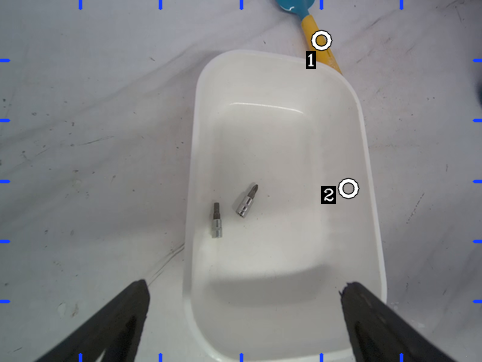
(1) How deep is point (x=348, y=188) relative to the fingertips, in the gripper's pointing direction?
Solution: roughly 123 mm
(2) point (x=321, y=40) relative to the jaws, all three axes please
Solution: 100 mm right / 120 mm up / 263 mm forward
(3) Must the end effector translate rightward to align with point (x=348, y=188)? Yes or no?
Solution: yes
